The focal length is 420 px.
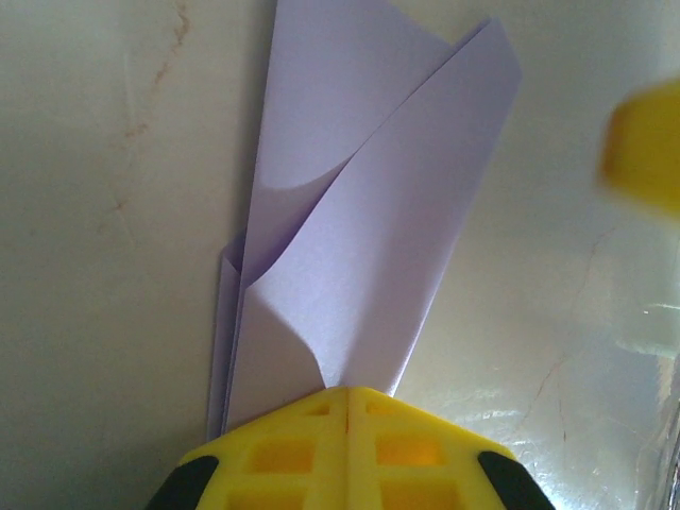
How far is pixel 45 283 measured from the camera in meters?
0.06

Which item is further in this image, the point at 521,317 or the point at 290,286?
the point at 521,317

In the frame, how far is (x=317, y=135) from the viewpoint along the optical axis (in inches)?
3.32

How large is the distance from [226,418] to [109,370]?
24mm

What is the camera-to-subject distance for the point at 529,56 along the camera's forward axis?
4.95 inches

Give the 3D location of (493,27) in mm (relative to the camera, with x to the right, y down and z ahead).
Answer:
(42, -63, 114)

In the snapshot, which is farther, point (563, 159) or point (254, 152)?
point (563, 159)

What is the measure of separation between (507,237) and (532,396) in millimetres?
63

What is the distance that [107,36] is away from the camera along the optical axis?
6.1 centimetres

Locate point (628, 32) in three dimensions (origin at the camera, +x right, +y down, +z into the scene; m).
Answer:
(0.114, -0.088, 0.164)

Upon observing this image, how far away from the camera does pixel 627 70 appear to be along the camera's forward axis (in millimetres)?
167

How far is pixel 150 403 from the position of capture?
0.231 ft

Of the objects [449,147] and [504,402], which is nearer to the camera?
[449,147]

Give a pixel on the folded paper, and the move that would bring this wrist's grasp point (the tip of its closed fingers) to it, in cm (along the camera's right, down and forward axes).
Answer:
[362, 244], offset (0.3, -3.7, 0.1)

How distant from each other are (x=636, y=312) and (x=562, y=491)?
9.3cm

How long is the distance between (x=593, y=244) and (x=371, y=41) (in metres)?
0.13

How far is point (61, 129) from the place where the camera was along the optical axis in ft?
0.19

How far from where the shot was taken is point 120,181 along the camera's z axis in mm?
64
